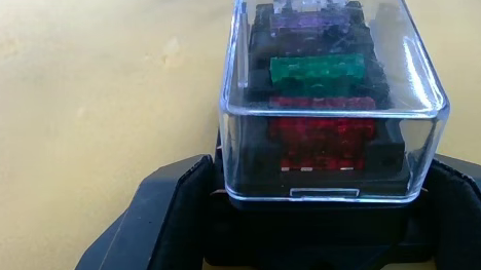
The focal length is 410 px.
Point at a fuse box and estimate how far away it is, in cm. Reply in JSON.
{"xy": [319, 187], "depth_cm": 7.9}
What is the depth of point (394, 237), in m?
0.085
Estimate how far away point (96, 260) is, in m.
0.061
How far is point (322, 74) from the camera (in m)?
0.085
